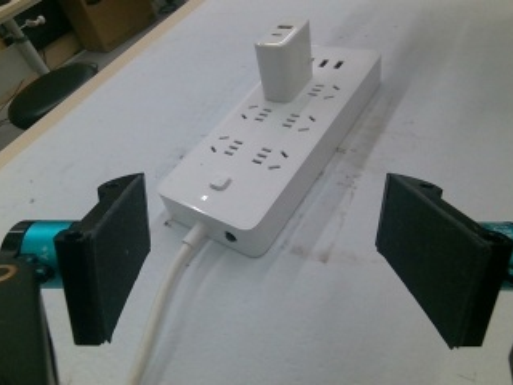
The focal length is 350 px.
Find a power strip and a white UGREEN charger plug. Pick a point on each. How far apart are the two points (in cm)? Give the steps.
Power strip: pixel (236, 188), depth: about 23.0 cm
White UGREEN charger plug: pixel (282, 47), depth: about 25.0 cm
Gap across the image: about 10.7 cm
Depth gap = 25.0 - 23.0 = 2.0 cm
Straight-line distance = sqrt(gap across the image^2 + depth gap^2) = sqrt(10.7^2 + 2.0^2) = 10.9 cm
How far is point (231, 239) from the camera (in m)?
0.22
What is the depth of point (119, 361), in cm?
20.0
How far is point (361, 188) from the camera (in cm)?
24.3
